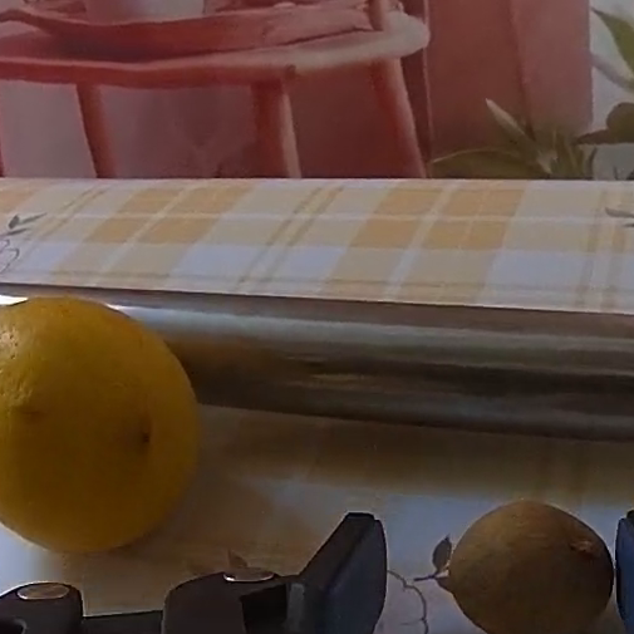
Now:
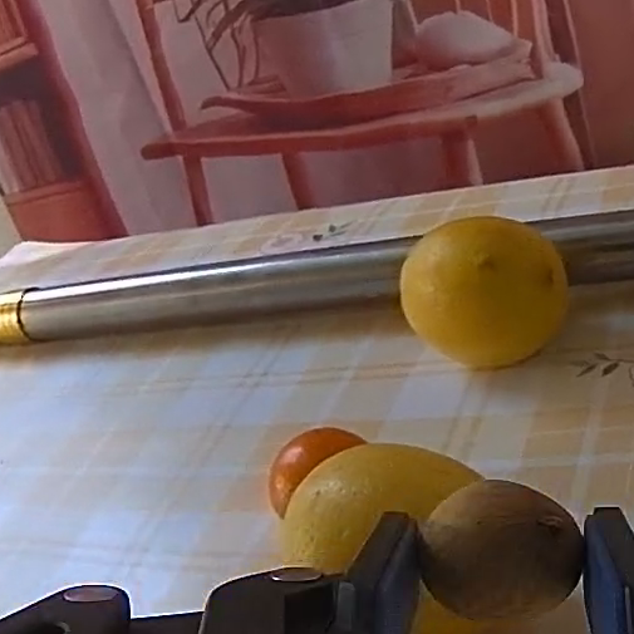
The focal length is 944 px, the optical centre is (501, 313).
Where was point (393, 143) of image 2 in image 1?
[199, 88]
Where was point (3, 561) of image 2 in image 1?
out of view
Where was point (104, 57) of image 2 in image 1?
out of view
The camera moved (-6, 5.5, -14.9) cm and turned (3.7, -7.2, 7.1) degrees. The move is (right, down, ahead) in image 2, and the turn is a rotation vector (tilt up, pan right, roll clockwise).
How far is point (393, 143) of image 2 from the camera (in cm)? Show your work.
In image 1: (199, 88)
Lens distortion: too large to triangulate
Depth ~ 85.3 cm
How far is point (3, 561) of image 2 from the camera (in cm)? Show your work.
In image 1: out of view, so can't triangulate
Depth ~ 31.6 cm
